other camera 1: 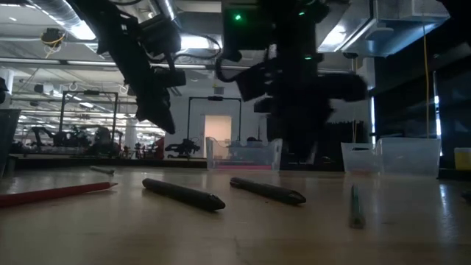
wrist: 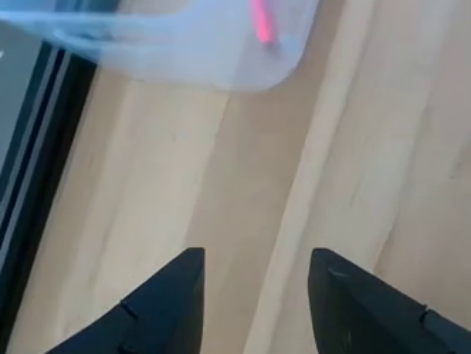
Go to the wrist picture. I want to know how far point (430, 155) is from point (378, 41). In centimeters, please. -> 5.7 centimetres
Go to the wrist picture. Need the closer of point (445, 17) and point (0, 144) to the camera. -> point (445, 17)
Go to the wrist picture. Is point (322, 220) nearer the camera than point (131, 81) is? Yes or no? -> yes
